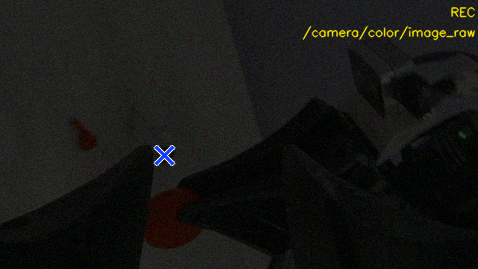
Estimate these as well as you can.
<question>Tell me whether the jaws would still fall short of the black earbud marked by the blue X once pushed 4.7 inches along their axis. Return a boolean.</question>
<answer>True</answer>
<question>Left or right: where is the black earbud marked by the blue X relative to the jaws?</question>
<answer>Left</answer>
